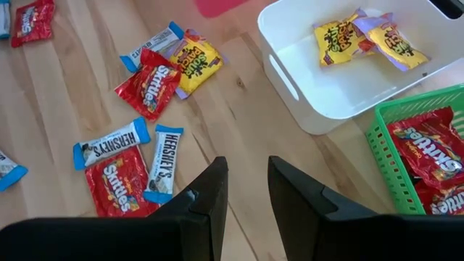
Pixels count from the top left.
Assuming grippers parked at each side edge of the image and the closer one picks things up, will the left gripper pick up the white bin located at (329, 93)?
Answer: no
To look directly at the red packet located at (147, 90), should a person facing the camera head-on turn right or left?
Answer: right
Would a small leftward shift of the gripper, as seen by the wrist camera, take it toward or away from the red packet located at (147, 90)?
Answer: toward
